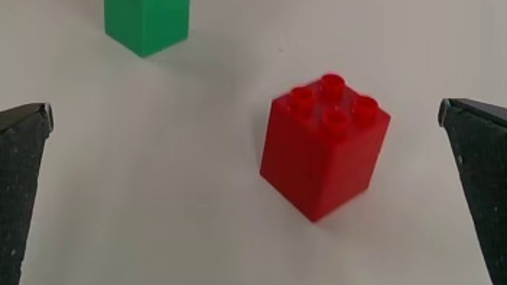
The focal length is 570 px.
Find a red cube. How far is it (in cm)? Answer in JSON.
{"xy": [325, 132], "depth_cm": 19.1}
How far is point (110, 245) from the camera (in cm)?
19.2
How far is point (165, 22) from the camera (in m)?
0.285
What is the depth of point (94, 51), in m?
0.288
